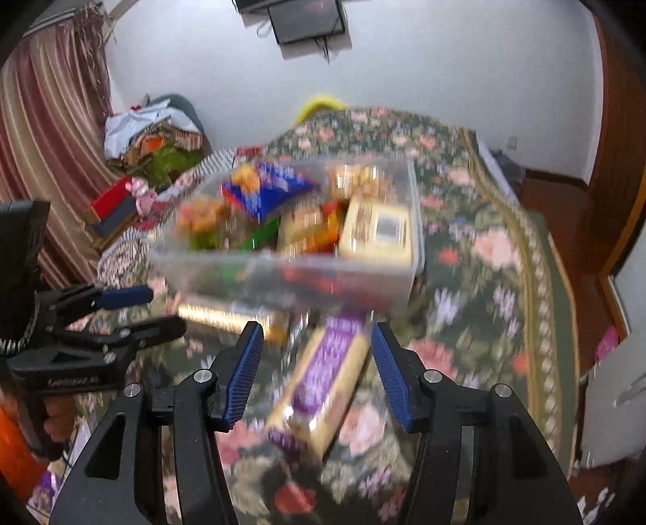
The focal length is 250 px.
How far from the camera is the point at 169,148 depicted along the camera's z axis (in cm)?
130.8

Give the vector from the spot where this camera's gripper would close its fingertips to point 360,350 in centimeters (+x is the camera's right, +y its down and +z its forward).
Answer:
(3.1, 2.2, 4.2)

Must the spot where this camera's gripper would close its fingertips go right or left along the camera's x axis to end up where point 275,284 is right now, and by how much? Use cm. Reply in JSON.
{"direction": "left", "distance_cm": 3.2}

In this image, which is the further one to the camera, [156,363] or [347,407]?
[156,363]

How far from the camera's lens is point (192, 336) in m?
0.223

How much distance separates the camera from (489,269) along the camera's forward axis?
0.191m

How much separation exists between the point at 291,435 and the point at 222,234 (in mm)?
197

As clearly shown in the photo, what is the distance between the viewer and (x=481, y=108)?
1.039 metres

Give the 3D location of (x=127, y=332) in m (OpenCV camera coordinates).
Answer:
(-0.113, 0.039, 0.115)

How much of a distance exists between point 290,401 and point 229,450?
0.219ft

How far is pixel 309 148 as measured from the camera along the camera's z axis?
55.6cm

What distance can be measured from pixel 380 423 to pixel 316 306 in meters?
0.110

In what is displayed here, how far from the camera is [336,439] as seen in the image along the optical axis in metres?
0.141

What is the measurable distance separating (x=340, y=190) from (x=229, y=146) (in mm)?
1728

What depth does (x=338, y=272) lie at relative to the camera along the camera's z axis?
0.164 m

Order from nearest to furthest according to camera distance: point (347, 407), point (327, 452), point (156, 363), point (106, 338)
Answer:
1. point (106, 338)
2. point (327, 452)
3. point (347, 407)
4. point (156, 363)

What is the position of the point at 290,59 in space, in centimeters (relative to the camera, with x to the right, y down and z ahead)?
(-14.9, -122.7, 108.2)

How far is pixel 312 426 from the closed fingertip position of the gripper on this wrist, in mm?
62

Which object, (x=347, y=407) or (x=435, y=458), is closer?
(x=435, y=458)

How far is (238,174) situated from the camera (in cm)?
22.1

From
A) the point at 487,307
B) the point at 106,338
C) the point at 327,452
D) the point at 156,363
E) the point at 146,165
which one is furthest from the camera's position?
the point at 146,165

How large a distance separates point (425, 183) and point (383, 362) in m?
0.406

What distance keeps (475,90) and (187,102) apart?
6.226 ft

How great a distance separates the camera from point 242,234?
0.772ft

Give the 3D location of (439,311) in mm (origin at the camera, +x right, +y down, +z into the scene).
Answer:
(105, 37, 192)

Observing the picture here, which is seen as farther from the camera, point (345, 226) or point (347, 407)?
point (345, 226)

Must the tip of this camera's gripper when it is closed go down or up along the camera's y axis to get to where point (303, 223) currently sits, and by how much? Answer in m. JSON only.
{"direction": "up", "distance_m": 0.072}
